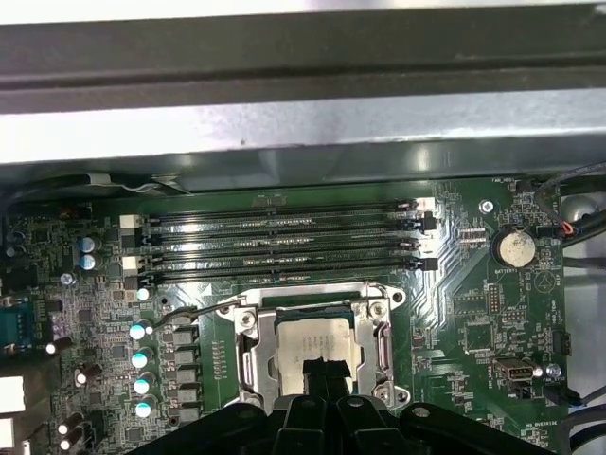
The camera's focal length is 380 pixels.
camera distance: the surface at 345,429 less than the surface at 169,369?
Yes

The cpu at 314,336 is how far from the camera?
Approximately 7.8 inches

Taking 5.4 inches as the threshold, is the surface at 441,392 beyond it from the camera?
Yes

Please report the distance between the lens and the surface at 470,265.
Approximately 8.2 inches

